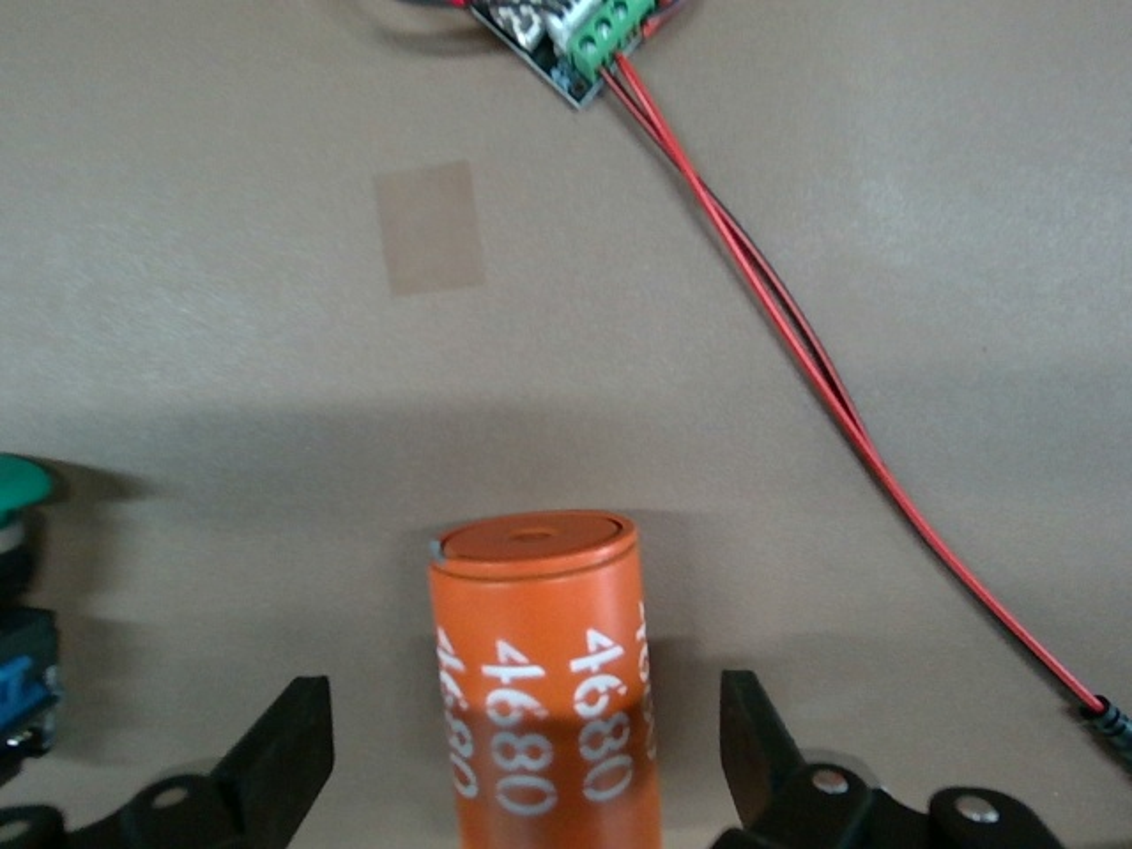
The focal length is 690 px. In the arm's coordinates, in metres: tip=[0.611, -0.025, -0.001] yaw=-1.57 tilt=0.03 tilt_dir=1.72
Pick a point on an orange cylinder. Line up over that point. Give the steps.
Orange cylinder: at (540, 680)
Spot straight below the gripper: (528, 691)
Gap right in the picture ≈ 0.006 m
Gap up in the picture ≈ 0.019 m
Picture right, in the arm's axes = (cos(yaw), sin(yaw)) = (cos(-1.57), sin(-1.57)) = (0.001, -1.000)
Picture up, in the arm's axes = (-sin(yaw), cos(yaw)) = (1.000, 0.001)
Move = gap right × picture right + gap up × picture up = 0.006 × (0.001, -1.000) + 0.019 × (1.000, 0.001) = (0.019, -0.006) m
Goal = tip + move = (0.611, -0.025) + (0.019, -0.006) = (0.630, -0.031) m
Length of the move = √(0.019² + (-0.006)²) = 0.01992 m
Lined up to begin with (within 0.02 m)? 0.01992 < 0.02, so yes
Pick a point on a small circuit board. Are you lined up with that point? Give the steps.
Small circuit board: at (584, 36)
Spot straight below the gripper: (528, 691)
Gap right in the picture ≈ 0.017 m
Gap up in the picture ≈ 0.147 m
Picture right, in the arm's axes = (cos(yaw), sin(yaw)) = (cos(-1.57), sin(-1.57)) = (0.001, -1.000)
Picture up, in the arm's axes = (-sin(yaw), cos(yaw)) = (1.000, 0.001)
Move = gap right × picture right + gap up × picture up = 0.017 × (0.001, -1.000) + 0.147 × (1.000, 0.001) = (0.147, -0.017) m
Goal = tip + move = (0.611, -0.025) + (0.147, -0.017) = (0.758, -0.042) m
Length of the move = √(0.147² + (-0.017)²) = 0.148 m
Lined up (within 0.02 m)? 0.148 ≥ 0.02, so no
